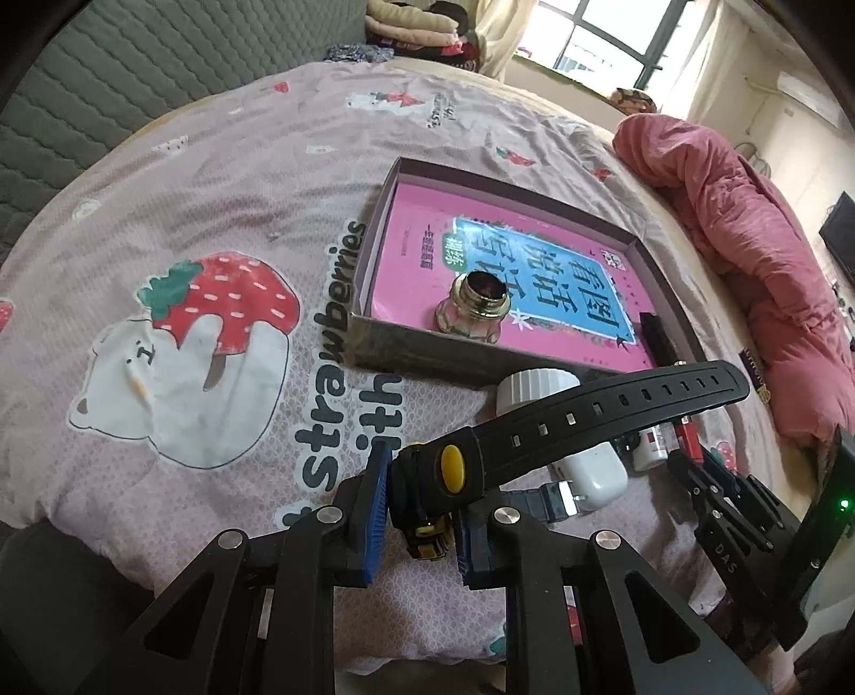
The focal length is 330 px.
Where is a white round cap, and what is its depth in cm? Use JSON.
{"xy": [533, 384], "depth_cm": 16.5}
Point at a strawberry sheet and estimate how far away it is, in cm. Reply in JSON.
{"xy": [182, 394], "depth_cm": 14.5}
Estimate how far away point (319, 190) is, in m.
0.260
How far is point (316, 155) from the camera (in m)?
0.300
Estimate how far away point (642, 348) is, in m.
0.247
